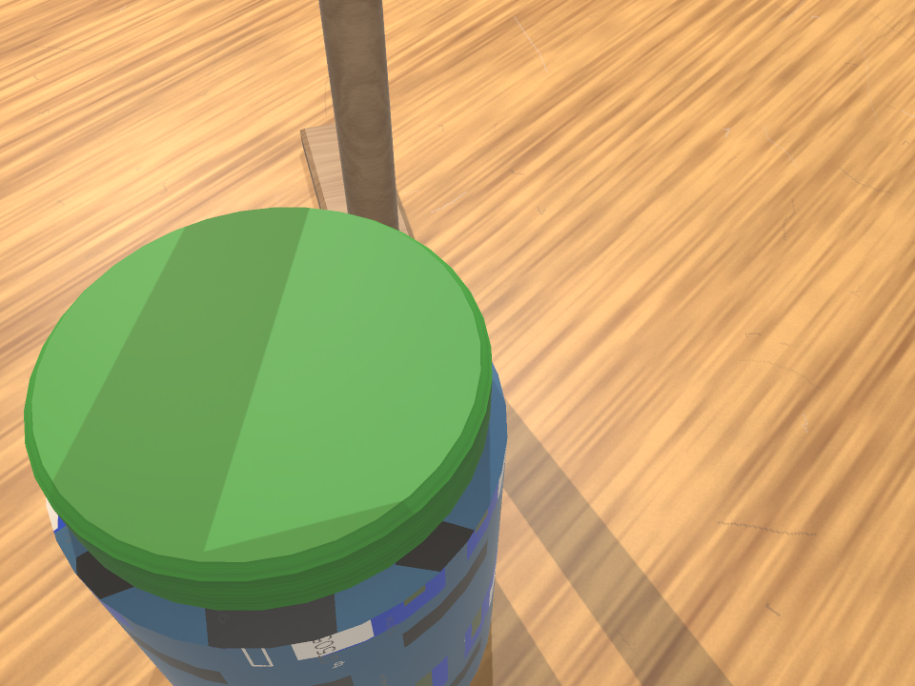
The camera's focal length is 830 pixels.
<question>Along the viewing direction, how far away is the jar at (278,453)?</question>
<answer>12.9 cm.</answer>
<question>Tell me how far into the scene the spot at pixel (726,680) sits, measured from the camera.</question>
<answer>21.7 cm.</answer>
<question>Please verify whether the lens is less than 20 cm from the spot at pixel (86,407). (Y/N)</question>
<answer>Y.</answer>
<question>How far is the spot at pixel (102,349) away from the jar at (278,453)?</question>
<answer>3.9 cm.</answer>
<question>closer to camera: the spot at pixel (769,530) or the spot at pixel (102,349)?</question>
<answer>The spot at pixel (102,349).</answer>
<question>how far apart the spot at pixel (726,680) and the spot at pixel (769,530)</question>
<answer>4.8 cm.</answer>
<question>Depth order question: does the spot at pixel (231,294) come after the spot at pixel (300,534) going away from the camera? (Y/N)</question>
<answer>Y.</answer>
